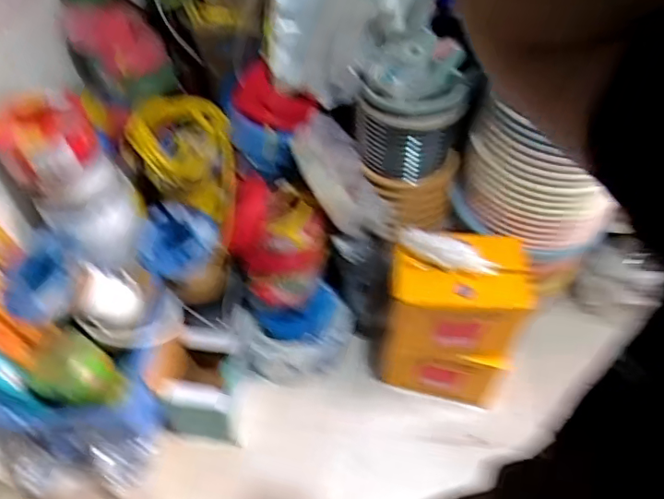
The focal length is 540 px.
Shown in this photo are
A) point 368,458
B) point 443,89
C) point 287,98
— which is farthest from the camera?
point 368,458

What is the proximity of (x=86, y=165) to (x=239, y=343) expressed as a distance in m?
0.589

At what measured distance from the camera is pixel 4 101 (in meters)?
1.127

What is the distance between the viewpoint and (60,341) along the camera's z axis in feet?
3.860

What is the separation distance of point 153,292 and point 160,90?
24.76 inches

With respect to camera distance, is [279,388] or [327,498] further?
[279,388]

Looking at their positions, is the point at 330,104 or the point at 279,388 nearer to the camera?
the point at 330,104

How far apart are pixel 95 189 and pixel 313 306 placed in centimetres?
64.1

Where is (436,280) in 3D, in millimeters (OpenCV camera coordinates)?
(247, 74, 1265)

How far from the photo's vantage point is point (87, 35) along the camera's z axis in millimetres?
1402

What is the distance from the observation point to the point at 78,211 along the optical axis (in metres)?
1.263

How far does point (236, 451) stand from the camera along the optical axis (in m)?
1.467

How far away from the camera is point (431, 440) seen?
149.1 centimetres

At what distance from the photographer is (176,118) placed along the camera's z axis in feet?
5.118

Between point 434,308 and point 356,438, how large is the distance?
55.0cm

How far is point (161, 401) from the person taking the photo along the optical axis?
4.354 feet

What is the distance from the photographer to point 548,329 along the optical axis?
52.92 inches

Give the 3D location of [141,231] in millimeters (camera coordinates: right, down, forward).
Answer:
(-494, -47, 1398)

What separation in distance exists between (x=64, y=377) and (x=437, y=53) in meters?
1.112

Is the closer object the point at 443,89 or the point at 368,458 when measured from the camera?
the point at 443,89

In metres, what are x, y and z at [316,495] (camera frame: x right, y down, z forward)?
(-0.041, 0.658, 1.419)

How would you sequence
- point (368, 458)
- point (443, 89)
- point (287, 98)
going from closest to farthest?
point (443, 89) → point (287, 98) → point (368, 458)

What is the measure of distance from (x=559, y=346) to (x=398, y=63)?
805 millimetres
